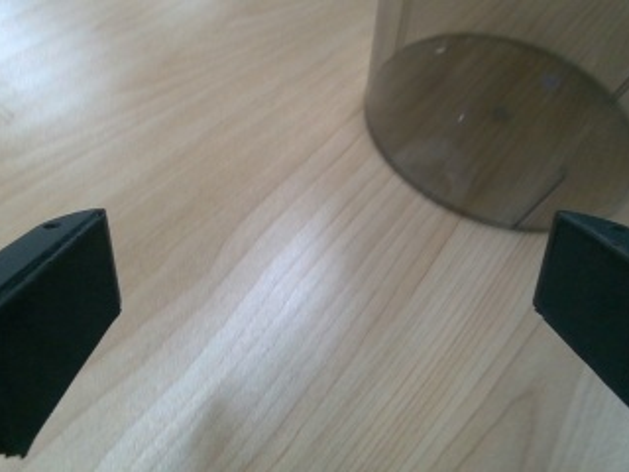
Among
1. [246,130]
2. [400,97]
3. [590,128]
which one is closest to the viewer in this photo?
[590,128]

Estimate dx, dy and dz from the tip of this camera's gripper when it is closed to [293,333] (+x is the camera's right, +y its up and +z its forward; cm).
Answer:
(-1.5, -3.1, 5.0)

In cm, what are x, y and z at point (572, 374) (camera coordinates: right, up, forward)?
(9.6, -5.2, 16.1)

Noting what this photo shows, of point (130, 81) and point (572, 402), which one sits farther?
point (130, 81)

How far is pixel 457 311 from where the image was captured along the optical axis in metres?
0.17

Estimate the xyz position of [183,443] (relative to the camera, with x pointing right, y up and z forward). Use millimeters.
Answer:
(-44, -70, 141)

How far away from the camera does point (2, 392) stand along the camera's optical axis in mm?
55

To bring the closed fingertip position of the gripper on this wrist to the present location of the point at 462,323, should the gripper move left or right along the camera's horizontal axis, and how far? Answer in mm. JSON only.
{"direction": "right", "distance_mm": 51}

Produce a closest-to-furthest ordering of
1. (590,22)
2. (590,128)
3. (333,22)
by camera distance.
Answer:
(590,22) < (590,128) < (333,22)

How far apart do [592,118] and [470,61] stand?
43mm

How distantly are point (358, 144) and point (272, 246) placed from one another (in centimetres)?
7.1

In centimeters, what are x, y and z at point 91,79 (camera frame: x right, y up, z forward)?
(-12.1, 8.5, 22.6)

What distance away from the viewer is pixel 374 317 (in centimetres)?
16.8

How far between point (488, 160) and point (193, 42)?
0.18m

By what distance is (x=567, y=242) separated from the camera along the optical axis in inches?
3.18

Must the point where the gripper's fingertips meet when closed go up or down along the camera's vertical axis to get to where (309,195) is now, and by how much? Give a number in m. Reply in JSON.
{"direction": "up", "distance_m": 0.025}

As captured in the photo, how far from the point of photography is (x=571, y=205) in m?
0.17

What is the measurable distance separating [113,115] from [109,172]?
0.122 feet

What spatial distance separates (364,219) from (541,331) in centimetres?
8.3

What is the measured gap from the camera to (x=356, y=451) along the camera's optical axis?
0.14 m

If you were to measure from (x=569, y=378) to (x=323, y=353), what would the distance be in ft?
0.30

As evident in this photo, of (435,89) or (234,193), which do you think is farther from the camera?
(234,193)

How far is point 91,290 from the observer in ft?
0.25

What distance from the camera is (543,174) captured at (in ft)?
0.53

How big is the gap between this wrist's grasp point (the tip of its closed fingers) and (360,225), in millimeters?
78

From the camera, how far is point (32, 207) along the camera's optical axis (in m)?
0.18
